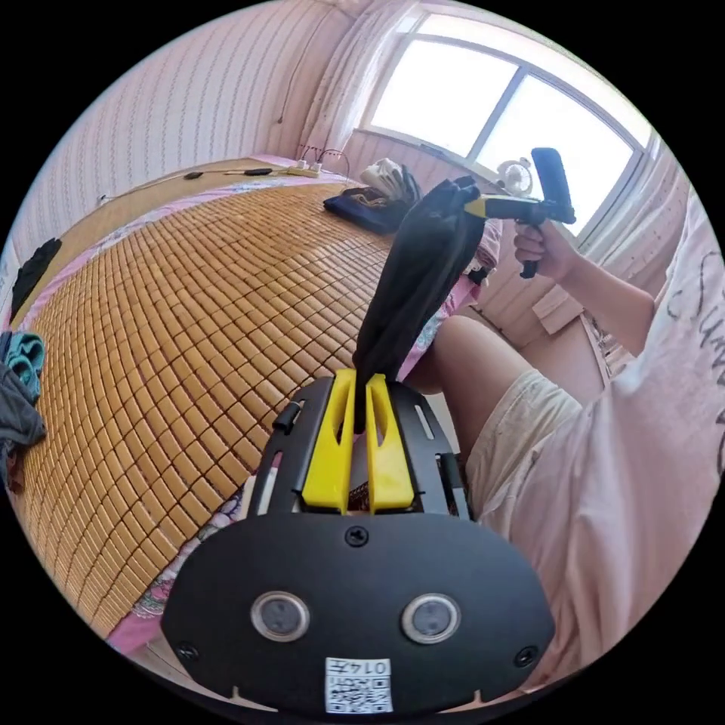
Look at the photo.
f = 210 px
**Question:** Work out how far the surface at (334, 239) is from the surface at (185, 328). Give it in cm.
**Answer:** 48.3

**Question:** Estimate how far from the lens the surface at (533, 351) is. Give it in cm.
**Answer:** 150.1

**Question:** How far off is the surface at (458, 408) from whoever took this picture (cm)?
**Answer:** 40.9

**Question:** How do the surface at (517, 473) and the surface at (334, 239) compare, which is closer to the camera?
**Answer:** surface at (517, 473)

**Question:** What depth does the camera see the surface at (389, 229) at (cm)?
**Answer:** 66.7

